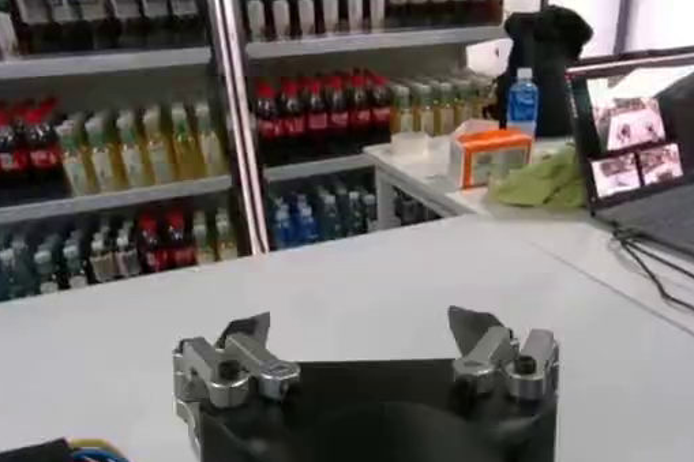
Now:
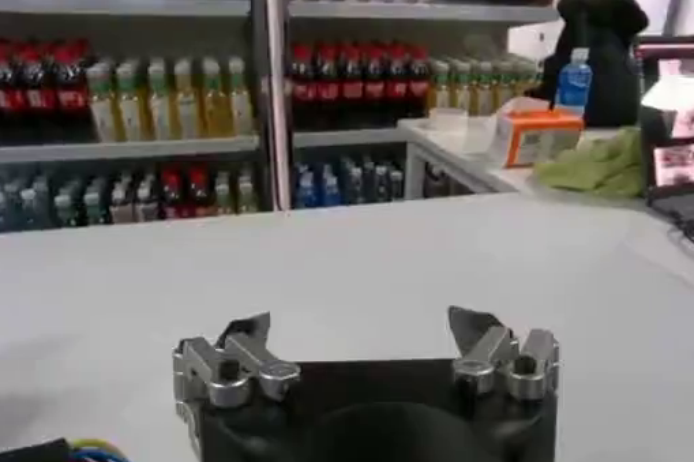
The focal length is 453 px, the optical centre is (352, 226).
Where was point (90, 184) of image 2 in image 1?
[69, 237]
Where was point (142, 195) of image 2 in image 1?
[121, 243]
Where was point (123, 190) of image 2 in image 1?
[102, 239]
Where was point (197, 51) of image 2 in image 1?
[163, 99]
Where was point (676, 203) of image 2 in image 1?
[617, 212]
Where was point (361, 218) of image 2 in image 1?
[322, 257]
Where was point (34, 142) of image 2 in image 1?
[10, 203]
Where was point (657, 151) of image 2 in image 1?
[596, 164]
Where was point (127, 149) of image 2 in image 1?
[102, 200]
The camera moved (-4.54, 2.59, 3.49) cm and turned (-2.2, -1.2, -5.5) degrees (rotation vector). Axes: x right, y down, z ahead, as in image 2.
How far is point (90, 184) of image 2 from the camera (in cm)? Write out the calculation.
Match in image 1: (69, 237)
Lens distortion: small
Without the rotation = (69, 237) rotated by (2.2, 1.2, 5.5) degrees = (83, 193)
Disparity in y = 193 − 184 = 9 px, too small to triangulate
Depth ≈ 136.1 cm
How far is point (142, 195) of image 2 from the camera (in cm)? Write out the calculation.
Match in image 1: (121, 243)
Lens distortion: small
Without the rotation = (121, 243) rotated by (2.2, 1.2, 5.5) degrees = (133, 204)
Disparity in x = 133 − 142 = -9 px, too small to triangulate
Depth ≈ 129.2 cm
